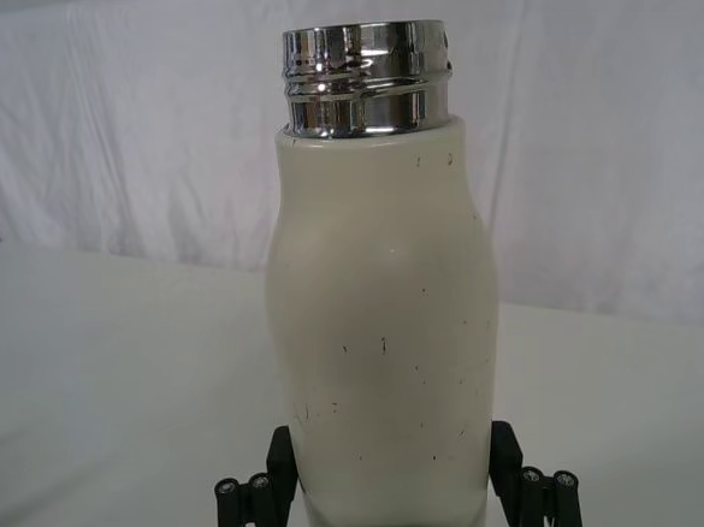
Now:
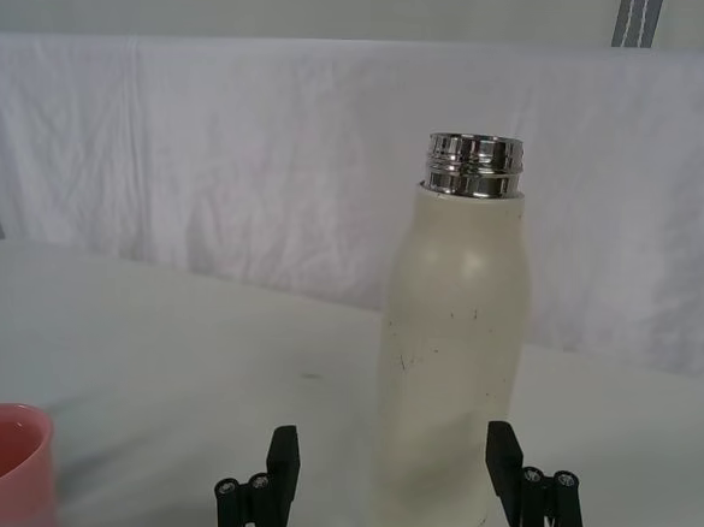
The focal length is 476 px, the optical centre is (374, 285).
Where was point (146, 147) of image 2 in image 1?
[111, 129]
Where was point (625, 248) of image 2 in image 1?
[669, 179]
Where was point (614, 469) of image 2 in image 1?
[667, 478]
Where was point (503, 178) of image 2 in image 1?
[414, 92]
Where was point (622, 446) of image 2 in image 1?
[678, 442]
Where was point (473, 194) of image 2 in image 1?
[366, 131]
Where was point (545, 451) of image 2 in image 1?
[574, 457]
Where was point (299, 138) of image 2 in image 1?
[266, 95]
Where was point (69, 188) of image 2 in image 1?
[46, 184]
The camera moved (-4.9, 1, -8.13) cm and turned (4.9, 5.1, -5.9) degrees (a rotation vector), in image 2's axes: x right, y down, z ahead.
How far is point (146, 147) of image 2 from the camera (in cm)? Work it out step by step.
Same point in image 1: (111, 129)
Lens distortion: small
Corrected for the turn = (111, 129) rotated by (-4.9, -5.1, 5.9) degrees = (77, 137)
Disparity in x = 77 - 146 = -69 px
Pixels from centre = 77 - 374 = -297 px
Depth = (focal length · move right - pixels from centre · move ahead) / disparity = (476 · (-4.9) - (-297) · (-8.13)) / (-69) = (-2332.4 - 2414.61) / (-69) = -4747.01 / (-69) = 68.8 cm
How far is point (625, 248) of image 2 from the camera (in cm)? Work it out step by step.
Same point in image 1: (669, 179)
Lens distortion: small
Corrected for the turn = (669, 179) rotated by (-4.9, -5.1, 5.9) degrees = (617, 252)
Disparity in x = 617 - 625 = -8 px, too small to triangulate
Estimated depth ≈ 51.8 cm
